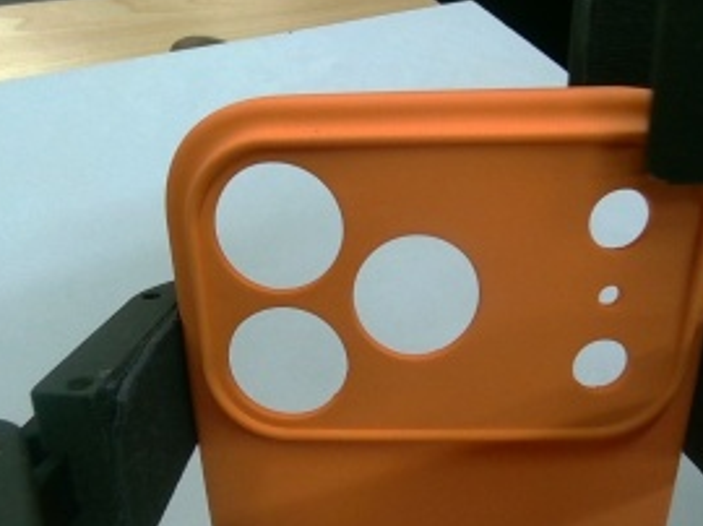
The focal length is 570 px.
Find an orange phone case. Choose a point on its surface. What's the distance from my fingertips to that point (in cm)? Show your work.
Where the fingertips would meet: pixel (419, 312), depth ≈ 11.2 cm
Orange phone case: pixel (464, 490), depth ≈ 8.1 cm
Forward = object depth − fingertip depth = 8.1 − 11.2 = -3.1 cm
Right of the fingertips ≈ 0.4 cm
Down from the fingertips ≈ 2.5 cm
Total distance = √(forward² + right² + down²) = √((-3.1)² + 0.4² + 2.5²) = 4.0 cm
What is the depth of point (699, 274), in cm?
6.8
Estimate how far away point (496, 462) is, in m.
0.079
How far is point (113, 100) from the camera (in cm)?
29.3
